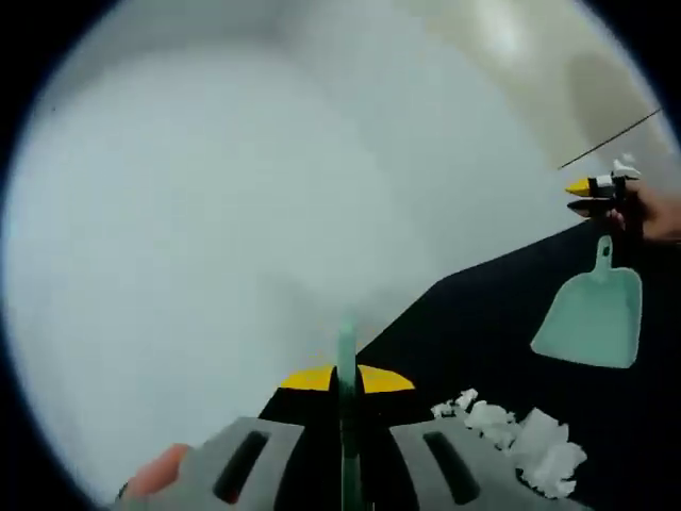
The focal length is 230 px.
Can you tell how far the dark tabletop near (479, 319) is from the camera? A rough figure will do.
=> about 34 cm
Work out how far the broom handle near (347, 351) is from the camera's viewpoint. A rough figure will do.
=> about 11 cm
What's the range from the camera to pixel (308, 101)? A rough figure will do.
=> about 70 cm
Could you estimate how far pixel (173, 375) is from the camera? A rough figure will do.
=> about 31 cm
